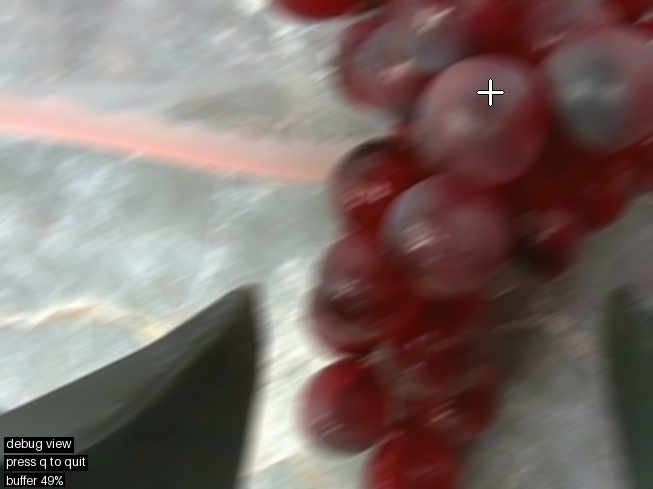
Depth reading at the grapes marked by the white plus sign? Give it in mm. About 113 mm.
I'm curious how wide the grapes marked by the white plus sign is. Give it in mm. About 19 mm.
